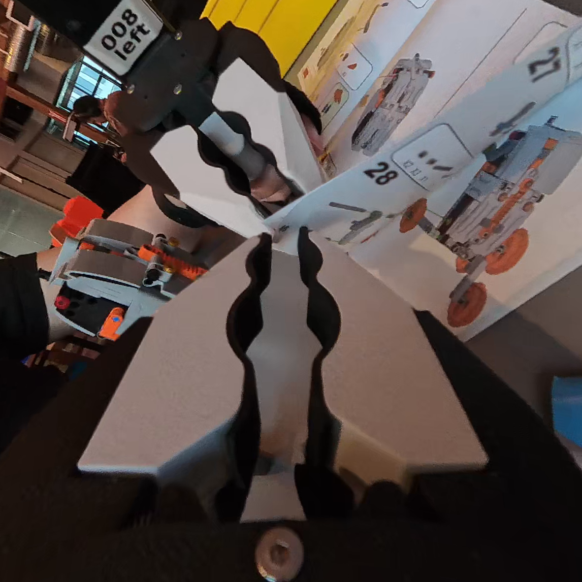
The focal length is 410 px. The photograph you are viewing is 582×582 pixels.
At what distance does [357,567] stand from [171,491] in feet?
0.09

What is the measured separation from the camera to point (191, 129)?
0.20 m

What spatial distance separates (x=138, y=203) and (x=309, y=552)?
404mm

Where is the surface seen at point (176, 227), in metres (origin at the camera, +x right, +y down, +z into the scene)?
(-0.109, -0.063, 0.386)

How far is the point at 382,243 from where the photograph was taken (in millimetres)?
189

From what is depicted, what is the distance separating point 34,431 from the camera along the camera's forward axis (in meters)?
0.07

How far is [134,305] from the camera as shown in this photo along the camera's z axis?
26.2 cm

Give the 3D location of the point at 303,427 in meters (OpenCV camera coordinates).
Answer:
(0.006, 0.060, 0.188)

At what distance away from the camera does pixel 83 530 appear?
58 millimetres

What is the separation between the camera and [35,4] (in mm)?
171

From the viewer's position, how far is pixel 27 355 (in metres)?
0.45

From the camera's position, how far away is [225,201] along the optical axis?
170 millimetres

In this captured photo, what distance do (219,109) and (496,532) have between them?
190mm

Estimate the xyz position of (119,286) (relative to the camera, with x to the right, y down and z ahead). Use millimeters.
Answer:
(-108, -5, 255)

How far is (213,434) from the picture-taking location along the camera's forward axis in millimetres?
70
